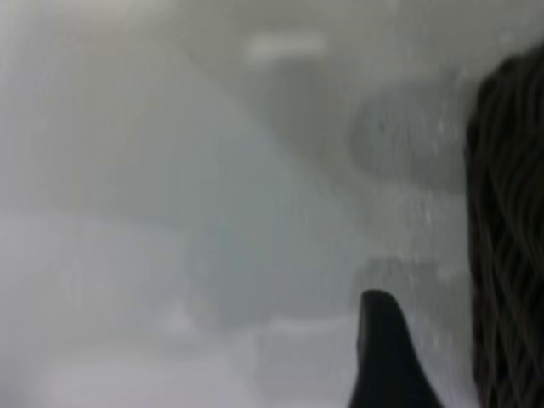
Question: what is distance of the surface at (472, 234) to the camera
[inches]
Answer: Around 6in.

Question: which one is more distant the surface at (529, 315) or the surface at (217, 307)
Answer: The surface at (217, 307).

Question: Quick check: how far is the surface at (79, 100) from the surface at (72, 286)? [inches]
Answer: Around 2in.

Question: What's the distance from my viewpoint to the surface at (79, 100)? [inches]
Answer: Around 5in.

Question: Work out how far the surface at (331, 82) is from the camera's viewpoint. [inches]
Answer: Around 6in.

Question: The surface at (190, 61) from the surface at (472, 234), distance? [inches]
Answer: Around 4in.

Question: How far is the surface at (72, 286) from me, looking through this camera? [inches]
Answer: Around 6in.

